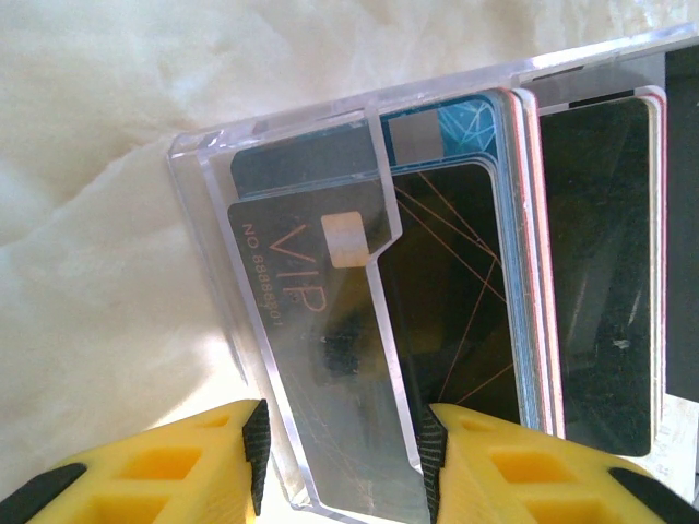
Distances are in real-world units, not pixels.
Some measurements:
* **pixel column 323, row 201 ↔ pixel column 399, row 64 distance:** 7.2 cm
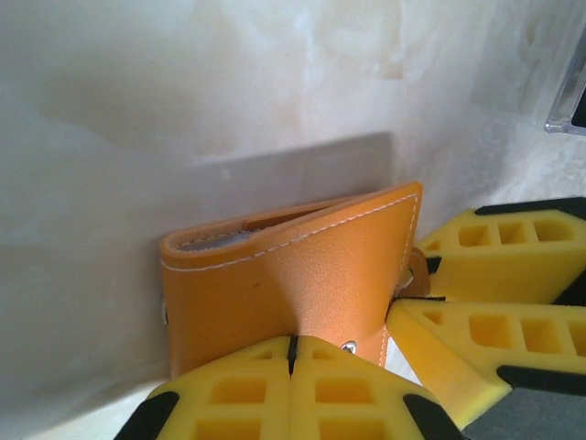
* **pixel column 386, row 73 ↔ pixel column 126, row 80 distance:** 6.7 cm
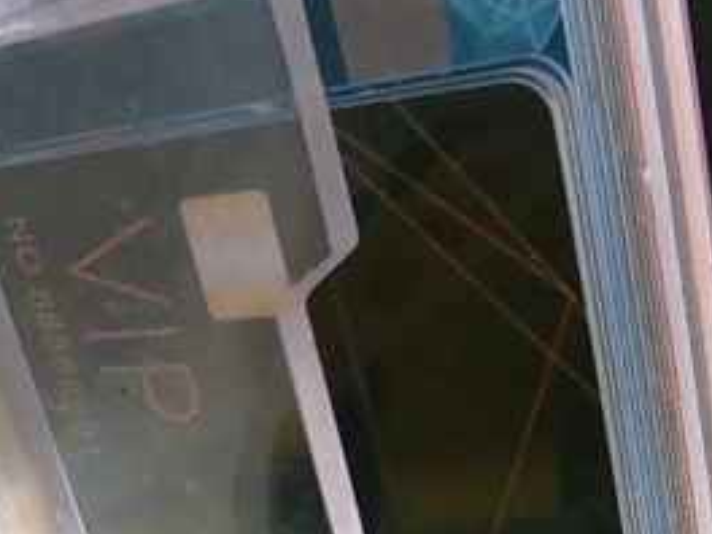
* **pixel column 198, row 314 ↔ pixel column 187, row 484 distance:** 1.7 cm
